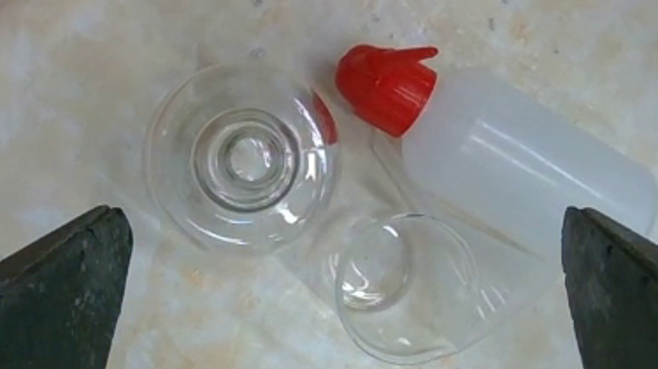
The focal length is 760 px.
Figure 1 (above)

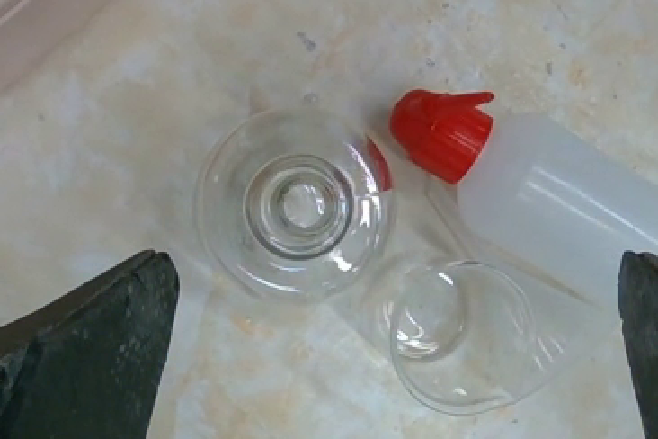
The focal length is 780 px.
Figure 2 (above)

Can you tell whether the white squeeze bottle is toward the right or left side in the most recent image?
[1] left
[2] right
2
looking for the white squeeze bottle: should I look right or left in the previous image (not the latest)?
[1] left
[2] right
2
